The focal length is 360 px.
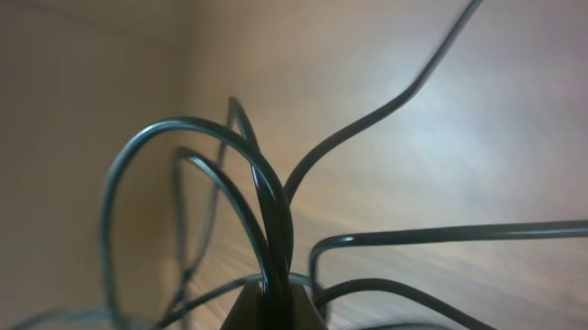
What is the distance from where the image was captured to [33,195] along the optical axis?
2.069 feet

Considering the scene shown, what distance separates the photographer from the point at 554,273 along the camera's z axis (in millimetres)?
221

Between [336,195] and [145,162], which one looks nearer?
[336,195]

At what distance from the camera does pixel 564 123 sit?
0.736 feet

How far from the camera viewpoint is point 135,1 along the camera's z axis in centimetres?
69.9

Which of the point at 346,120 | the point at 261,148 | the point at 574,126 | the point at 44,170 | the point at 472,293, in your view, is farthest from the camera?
the point at 44,170

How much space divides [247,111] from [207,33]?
0.26 meters

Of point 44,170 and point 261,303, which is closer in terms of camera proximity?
point 261,303

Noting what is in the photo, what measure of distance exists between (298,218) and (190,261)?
1.155ft

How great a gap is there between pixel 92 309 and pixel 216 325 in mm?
323

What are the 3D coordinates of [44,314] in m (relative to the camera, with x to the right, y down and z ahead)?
(-0.494, 0.296, 0.665)

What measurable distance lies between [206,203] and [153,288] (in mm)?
294

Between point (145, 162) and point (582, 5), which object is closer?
point (582, 5)

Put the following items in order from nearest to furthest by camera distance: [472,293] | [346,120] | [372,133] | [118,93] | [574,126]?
[574,126] → [472,293] → [372,133] → [346,120] → [118,93]

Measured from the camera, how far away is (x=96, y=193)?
0.69m

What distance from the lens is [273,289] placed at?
87 millimetres

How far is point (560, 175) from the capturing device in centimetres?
22.4

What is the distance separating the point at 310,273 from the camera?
398 mm

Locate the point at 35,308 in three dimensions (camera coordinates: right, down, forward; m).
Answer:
(-0.504, 0.281, 0.654)

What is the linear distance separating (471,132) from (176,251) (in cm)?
64.6

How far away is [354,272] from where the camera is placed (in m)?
0.35

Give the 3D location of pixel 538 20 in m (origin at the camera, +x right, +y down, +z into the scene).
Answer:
(0.161, -0.096, 0.241)

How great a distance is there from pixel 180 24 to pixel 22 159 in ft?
1.35
